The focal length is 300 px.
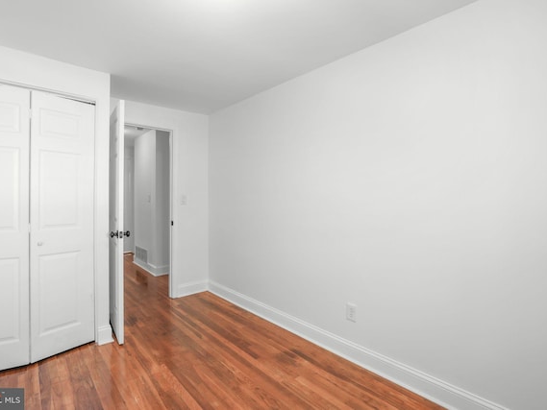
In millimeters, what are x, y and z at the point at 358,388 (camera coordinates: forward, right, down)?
(2135, 598, 1303)

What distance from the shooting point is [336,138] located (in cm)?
266

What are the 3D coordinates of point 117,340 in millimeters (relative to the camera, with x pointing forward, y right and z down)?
(2737, -1452, 1262)

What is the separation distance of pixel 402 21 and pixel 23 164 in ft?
10.0

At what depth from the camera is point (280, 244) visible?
10.6 ft

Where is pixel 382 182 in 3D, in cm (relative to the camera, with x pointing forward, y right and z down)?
(235, 84, -17)

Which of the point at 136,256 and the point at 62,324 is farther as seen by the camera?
the point at 136,256

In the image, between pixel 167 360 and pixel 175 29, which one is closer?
pixel 175 29

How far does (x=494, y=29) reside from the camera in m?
1.80

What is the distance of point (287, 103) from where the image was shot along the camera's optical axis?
3.12m

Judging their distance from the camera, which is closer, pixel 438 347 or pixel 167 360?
pixel 438 347

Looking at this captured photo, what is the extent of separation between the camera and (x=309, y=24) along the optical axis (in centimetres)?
207

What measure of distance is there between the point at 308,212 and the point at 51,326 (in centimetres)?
246

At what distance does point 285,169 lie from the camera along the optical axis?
10.4ft

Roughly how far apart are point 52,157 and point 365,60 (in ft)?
8.98

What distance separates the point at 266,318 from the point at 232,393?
51.7 inches

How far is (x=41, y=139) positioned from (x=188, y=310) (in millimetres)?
2320

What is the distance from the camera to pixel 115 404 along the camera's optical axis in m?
1.91

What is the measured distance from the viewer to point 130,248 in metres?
7.01

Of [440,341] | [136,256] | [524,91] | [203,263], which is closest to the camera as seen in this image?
[524,91]

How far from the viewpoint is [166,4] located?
1806 millimetres

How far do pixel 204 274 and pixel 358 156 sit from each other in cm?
286

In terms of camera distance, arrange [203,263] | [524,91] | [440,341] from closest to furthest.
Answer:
[524,91] → [440,341] → [203,263]
